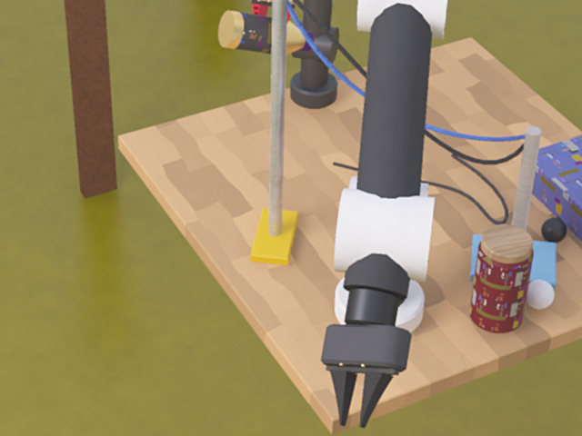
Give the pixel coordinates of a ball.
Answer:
(539,294)

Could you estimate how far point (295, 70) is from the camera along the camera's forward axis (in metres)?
4.105

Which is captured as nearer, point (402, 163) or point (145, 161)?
point (402, 163)

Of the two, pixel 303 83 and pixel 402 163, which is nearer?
pixel 402 163

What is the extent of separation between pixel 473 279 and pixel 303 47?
1.412ft

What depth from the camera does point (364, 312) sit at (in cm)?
167.0

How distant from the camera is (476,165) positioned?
243.6 cm

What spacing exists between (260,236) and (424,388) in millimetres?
380

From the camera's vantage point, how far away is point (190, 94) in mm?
3998

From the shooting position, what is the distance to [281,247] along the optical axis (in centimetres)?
223.6

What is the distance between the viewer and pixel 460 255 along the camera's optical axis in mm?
2254

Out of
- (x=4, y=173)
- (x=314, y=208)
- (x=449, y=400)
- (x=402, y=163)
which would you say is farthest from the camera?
(x=4, y=173)

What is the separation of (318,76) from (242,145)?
189 mm

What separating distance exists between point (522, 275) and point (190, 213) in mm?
558

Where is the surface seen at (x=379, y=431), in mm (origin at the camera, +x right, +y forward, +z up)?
(184, 3044, -442)

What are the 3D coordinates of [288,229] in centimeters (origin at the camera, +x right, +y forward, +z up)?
(-0.4, 227.1, -1.8)

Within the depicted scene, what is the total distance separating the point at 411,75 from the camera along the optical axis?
175.0 cm

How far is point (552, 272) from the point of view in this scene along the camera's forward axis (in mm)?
2205
